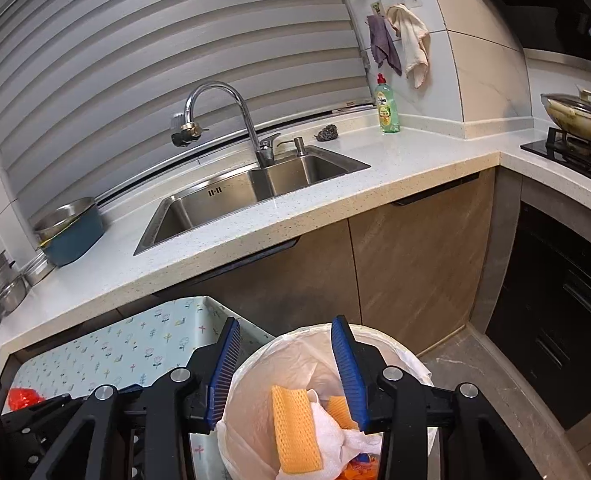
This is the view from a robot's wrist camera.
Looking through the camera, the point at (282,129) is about 96 centimetres away.
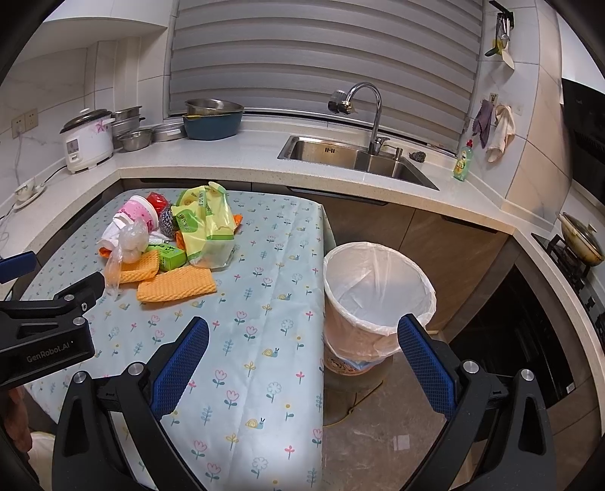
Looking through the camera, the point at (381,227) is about 71 centimetres away.
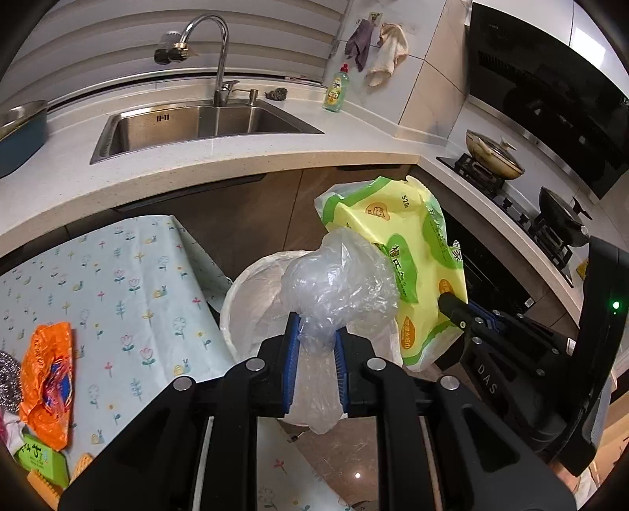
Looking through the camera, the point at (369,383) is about 7 centimetres away.
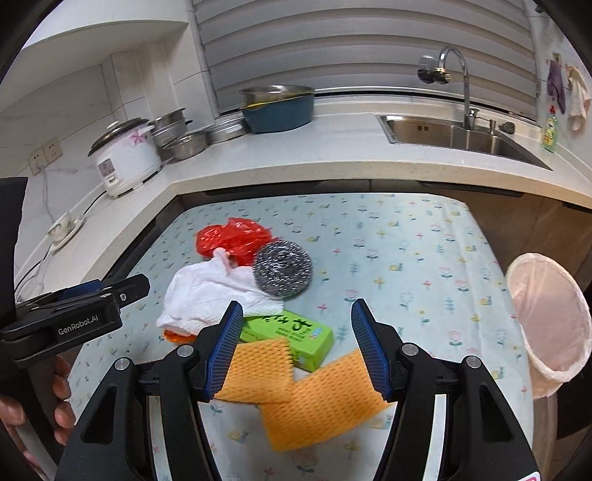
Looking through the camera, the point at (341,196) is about 45 centimetres away.
